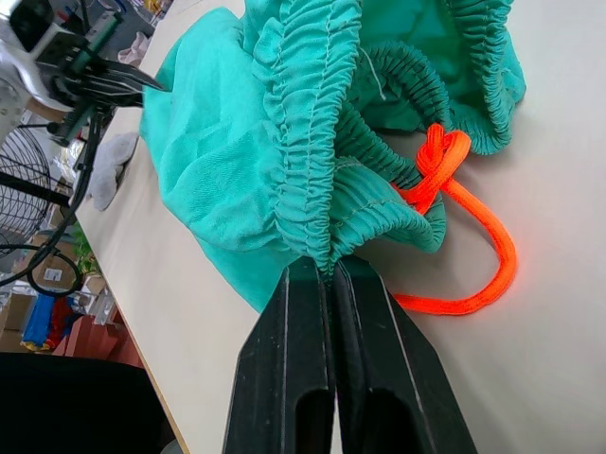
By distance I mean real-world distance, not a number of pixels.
Pixel (359, 186) lies at a distance from pixel (546, 417) of about eight centimetres.
The estimated distance from pixel (526, 88) to pixel (419, 339) is eleven centimetres.
The distance from pixel (195, 429) to pixel (340, 101) is nineteen centimetres.
The distance between the lens and pixel (123, 79) is twenty-six centimetres.
